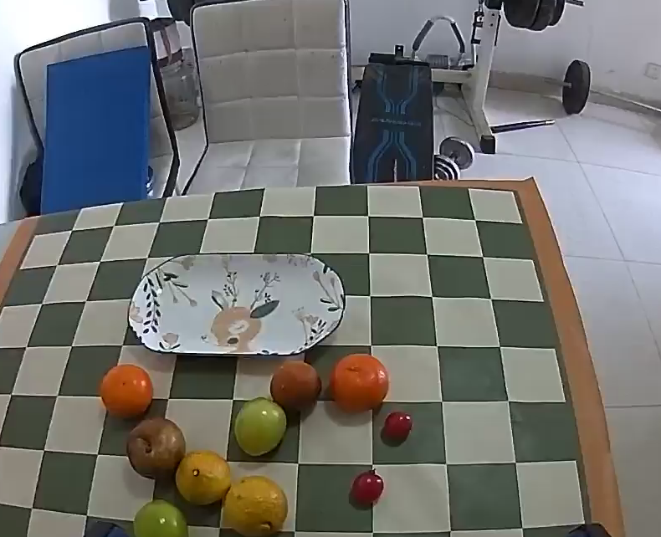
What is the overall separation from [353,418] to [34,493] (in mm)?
396

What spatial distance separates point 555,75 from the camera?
2426 millimetres

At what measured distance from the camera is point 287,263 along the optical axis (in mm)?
682

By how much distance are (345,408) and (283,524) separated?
0.143 m

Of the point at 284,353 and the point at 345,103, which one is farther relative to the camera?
the point at 345,103

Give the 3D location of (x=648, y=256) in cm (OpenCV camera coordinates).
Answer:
(121.0, -10.4, 172.5)

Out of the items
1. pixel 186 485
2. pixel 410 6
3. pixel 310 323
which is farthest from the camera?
pixel 410 6

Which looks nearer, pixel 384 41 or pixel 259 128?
pixel 259 128

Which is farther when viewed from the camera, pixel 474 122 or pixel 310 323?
pixel 474 122

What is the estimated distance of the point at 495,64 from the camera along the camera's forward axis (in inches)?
95.80

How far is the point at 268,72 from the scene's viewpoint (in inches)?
51.31

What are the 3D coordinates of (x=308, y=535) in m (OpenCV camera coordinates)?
(-0.024, 0.266, 0.469)

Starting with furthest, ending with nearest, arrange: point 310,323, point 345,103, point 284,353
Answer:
point 345,103 → point 310,323 → point 284,353

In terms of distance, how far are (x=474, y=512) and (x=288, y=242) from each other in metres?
0.439

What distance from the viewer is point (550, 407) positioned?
21.80 inches

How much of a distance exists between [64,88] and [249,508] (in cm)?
120.8

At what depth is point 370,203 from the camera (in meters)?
0.787

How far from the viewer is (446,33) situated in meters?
2.215

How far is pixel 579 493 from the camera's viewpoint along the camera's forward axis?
482 millimetres

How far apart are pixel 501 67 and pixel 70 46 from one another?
2037 mm

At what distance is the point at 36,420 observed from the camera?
22.15 inches

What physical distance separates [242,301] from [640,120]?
2689mm

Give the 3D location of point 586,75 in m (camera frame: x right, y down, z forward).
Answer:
(1.207, -1.000, 2.176)
